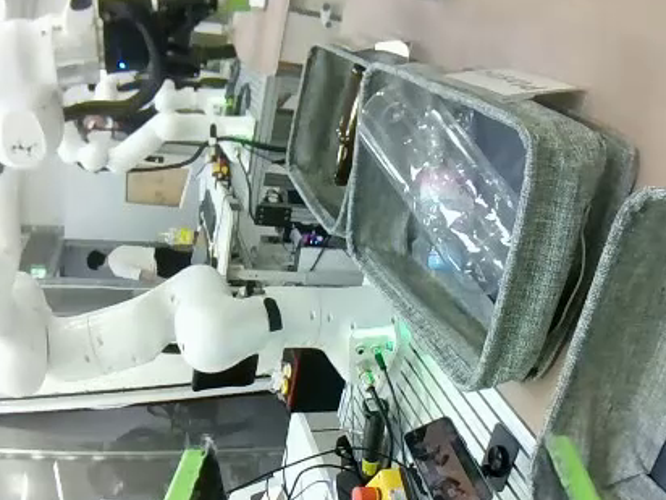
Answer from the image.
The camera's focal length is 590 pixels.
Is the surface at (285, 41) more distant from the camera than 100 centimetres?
yes
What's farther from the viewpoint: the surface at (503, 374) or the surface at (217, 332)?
surface at (217, 332)
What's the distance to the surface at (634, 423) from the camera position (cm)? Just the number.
35.2
